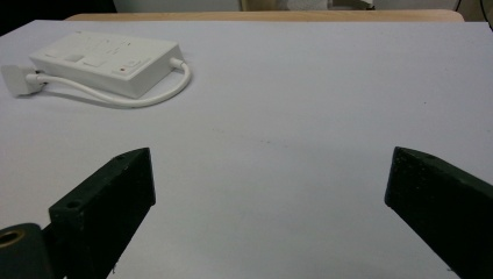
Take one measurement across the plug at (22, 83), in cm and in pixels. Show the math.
Physical span ≈ 3.5 cm
Edge pixels: (22, 66), (22, 94)
Span in pixels = 94 - 66 = 28 px
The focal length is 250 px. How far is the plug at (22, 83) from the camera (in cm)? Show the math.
Distance = focal length * physical span / span in pixels = 250 * 3.5 / 28 = 31.2 cm
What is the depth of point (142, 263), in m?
0.15
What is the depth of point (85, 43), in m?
0.35
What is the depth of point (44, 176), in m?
0.21
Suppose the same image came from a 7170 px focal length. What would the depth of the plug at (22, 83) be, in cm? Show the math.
Distance = focal length * physical span / span in pixels = 7170 * 3.5 / 28 = 896.2 cm
